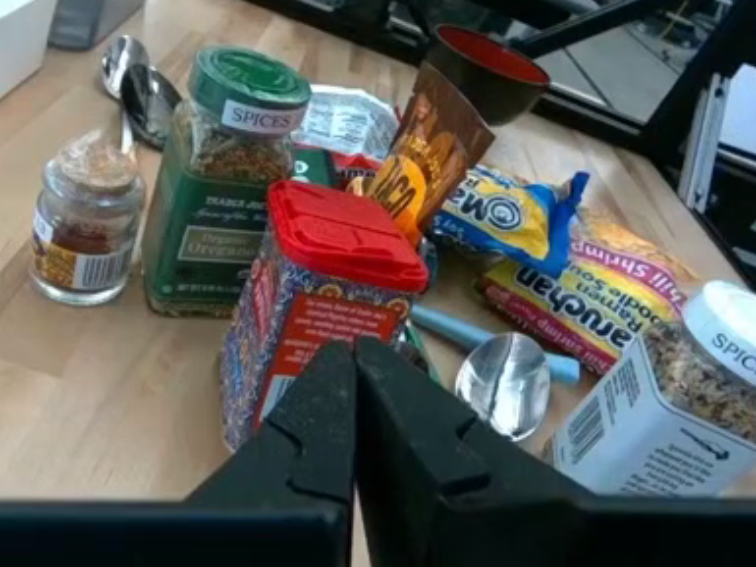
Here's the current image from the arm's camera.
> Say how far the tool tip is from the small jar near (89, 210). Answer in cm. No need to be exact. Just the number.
15
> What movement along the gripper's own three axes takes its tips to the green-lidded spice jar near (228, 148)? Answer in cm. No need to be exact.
left: 3, up: 1, forward: 12
